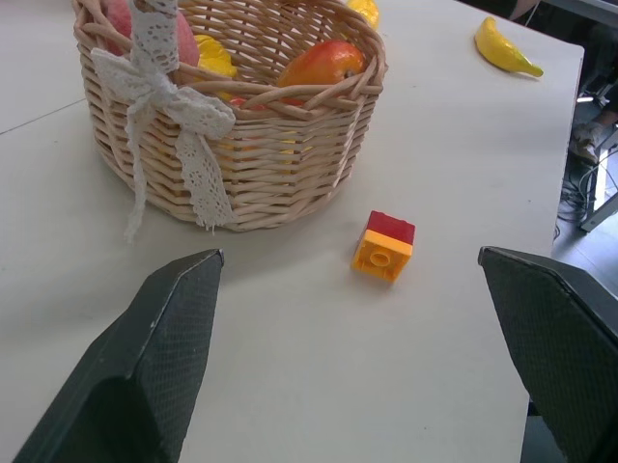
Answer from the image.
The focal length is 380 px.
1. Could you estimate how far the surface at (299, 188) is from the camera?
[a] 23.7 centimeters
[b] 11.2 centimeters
a
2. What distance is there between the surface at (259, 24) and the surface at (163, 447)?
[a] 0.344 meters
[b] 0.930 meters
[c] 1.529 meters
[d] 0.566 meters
a
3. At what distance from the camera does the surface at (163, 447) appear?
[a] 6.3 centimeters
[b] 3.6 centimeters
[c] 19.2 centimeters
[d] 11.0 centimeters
a
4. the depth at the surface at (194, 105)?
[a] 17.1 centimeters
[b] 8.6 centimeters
a
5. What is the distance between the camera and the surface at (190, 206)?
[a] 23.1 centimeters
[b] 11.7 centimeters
a
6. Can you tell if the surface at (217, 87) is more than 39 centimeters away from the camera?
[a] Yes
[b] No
b
